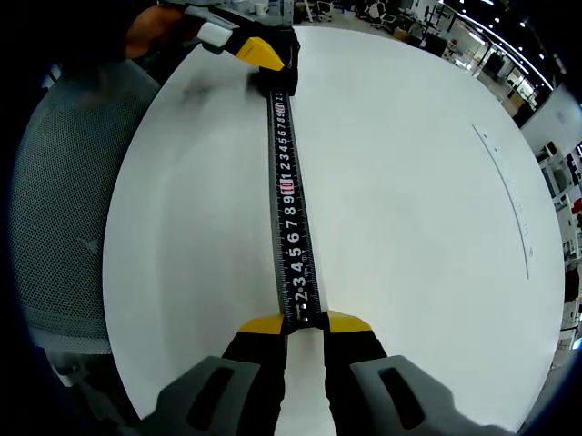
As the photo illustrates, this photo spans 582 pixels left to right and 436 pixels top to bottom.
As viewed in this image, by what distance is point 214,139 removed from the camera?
17.3 centimetres

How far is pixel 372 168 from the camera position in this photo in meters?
0.165

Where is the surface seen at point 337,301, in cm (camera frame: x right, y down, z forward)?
(2.8, 5.6, 12.9)

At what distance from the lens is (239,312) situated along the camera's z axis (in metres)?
0.124

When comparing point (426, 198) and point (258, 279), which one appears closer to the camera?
point (258, 279)

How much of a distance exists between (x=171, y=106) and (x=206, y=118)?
0.305ft

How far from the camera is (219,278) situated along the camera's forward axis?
131mm

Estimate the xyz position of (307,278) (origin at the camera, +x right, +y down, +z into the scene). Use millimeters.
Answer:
(6, 36, 122)

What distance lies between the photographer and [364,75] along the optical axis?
226 millimetres

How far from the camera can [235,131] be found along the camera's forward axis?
176 millimetres

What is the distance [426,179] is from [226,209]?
7.65 inches

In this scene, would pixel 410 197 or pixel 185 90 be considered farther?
pixel 185 90

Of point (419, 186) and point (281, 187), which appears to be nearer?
point (281, 187)

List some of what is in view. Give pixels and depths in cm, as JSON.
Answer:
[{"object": "dark numbered blade", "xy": [287, 209], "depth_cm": 13.5}]

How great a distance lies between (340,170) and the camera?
163 millimetres

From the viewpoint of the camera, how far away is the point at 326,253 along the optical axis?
14.0cm

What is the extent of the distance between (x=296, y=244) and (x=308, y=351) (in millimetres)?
79

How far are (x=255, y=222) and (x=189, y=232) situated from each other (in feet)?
0.191
